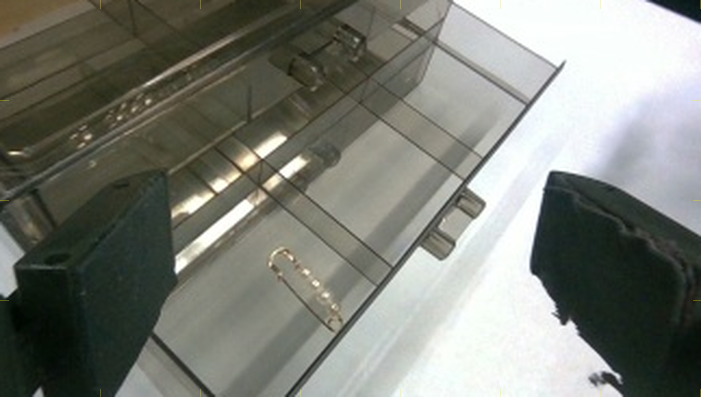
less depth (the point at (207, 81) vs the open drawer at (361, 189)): the point at (207, 81)
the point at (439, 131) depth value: 0.29 meters
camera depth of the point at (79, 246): 0.07 meters
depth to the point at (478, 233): 0.25 meters
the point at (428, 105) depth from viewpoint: 0.30 meters
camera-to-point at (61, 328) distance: 0.06 meters
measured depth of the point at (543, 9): 0.39 meters
